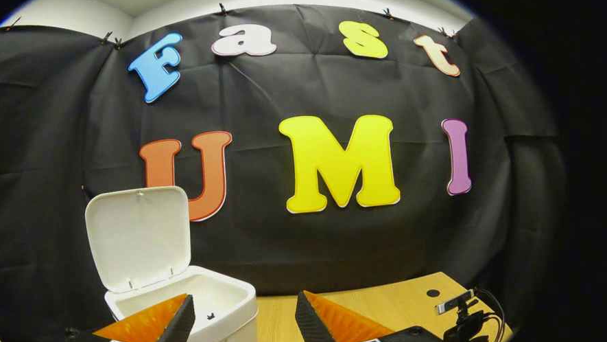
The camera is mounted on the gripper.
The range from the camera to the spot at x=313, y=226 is 609 mm.
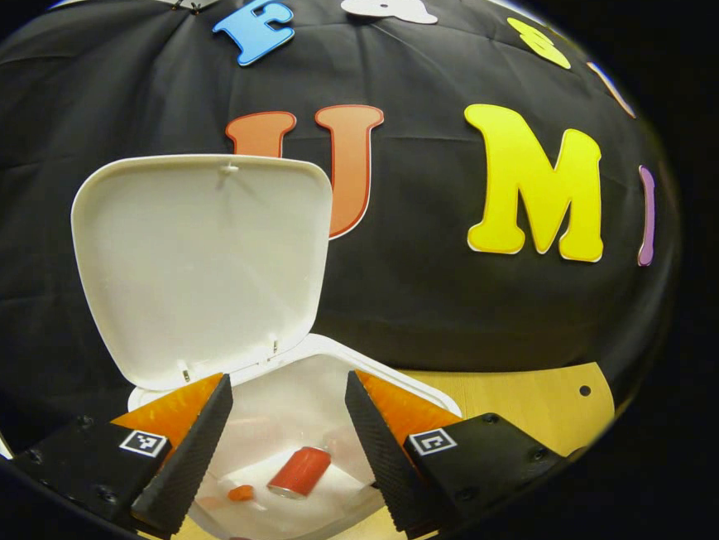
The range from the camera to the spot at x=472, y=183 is 404 mm.
